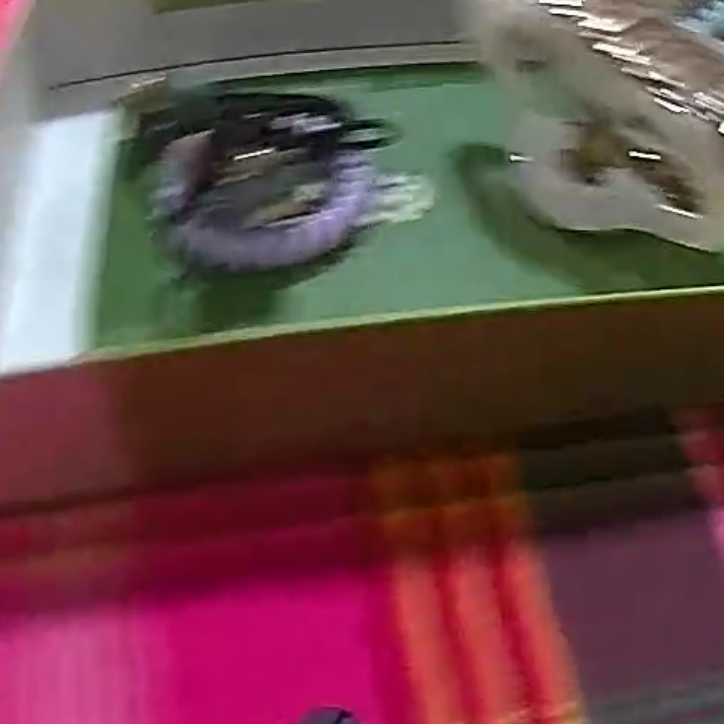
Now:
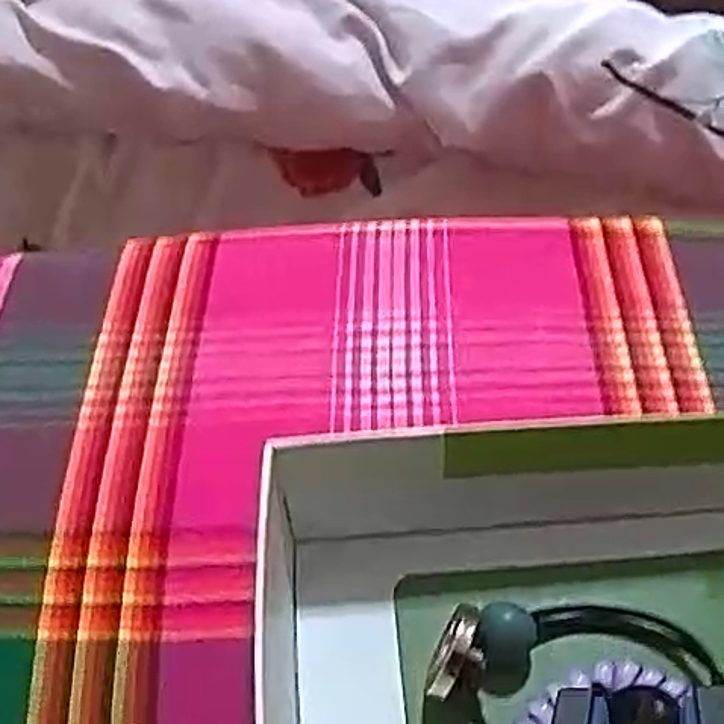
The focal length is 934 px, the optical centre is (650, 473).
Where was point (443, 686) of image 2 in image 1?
[132, 130]
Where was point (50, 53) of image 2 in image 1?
out of view
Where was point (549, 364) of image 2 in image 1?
out of view
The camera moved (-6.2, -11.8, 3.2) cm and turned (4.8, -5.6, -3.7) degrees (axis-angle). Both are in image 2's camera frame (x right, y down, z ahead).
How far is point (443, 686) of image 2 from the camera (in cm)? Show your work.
In image 1: (132, 130)
Lens distortion: too large to triangulate
Depth ≈ 18.0 cm
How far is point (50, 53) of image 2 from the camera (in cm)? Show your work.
In image 1: out of view, so can't triangulate
Depth ≈ 40.0 cm
